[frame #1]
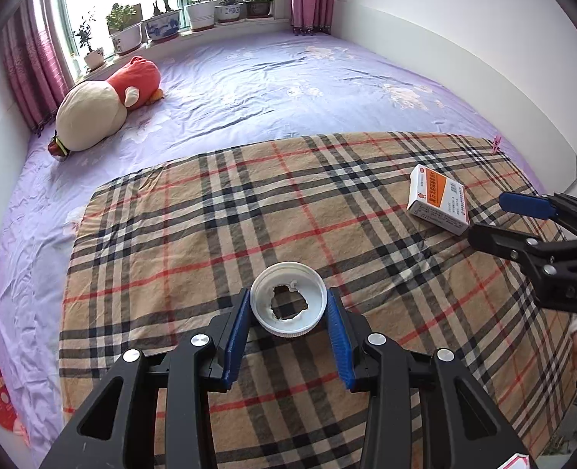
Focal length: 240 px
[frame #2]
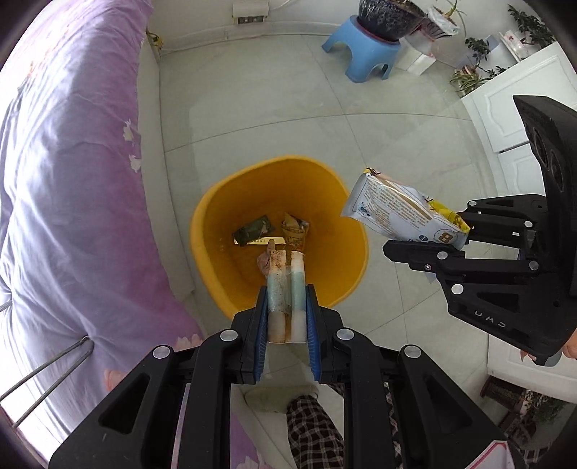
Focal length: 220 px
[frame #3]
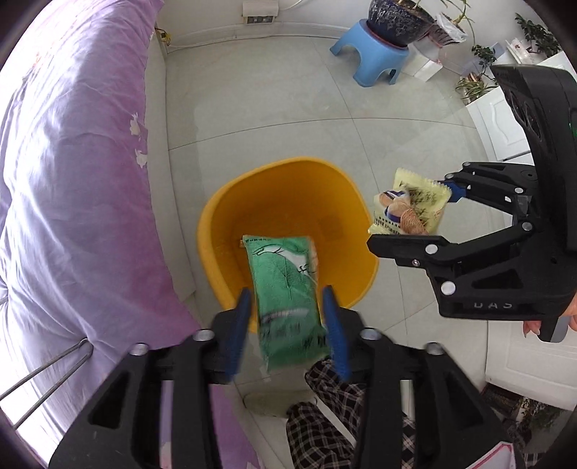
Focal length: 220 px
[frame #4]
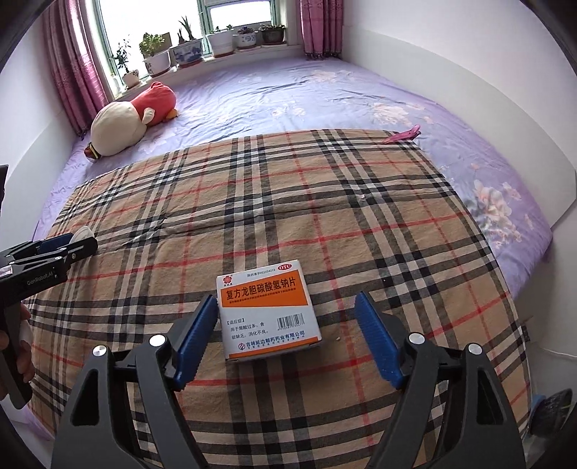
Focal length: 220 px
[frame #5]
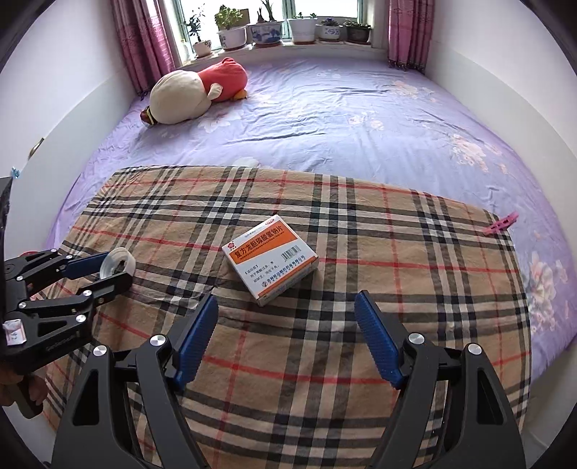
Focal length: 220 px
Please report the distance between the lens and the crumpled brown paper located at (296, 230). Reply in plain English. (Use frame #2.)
The z-distance from the camera to the crumpled brown paper located at (296, 230) is 0.460 m.

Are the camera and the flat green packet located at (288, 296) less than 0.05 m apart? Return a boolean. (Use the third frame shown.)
False

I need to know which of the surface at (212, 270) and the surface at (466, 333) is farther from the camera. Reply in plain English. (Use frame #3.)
Between the surface at (212, 270) and the surface at (466, 333), the object deeper in the scene is the surface at (466, 333).

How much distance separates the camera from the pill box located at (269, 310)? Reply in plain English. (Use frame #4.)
The photo places the pill box located at (269, 310) at a depth of 0.108 m.

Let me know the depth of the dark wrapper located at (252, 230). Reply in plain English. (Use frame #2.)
The z-distance from the camera to the dark wrapper located at (252, 230) is 0.471 m.

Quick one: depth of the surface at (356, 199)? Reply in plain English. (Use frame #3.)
Seen from the camera, the surface at (356, 199) lies at a depth of 0.290 m.

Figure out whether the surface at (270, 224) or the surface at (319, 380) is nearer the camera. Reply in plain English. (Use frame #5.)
Out of the surface at (319, 380) and the surface at (270, 224), closest to the camera is the surface at (319, 380).

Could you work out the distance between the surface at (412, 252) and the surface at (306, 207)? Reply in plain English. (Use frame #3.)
The surface at (306, 207) lies at a distance from the surface at (412, 252) of about 0.330 m.

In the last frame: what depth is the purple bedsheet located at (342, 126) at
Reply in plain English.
The purple bedsheet located at (342, 126) has a depth from the camera of 0.703 m.

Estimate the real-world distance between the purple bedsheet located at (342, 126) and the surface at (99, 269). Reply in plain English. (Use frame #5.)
The straight-line distance between the purple bedsheet located at (342, 126) and the surface at (99, 269) is 0.788 m.

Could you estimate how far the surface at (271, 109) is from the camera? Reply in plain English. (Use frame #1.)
The surface at (271, 109) sits 0.674 m from the camera.

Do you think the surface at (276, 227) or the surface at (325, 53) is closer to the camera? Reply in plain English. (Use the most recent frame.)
From the camera's viewpoint, the closer of the surface at (276, 227) and the surface at (325, 53) is the surface at (276, 227).

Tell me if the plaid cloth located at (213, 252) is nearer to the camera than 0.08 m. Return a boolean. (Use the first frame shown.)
False

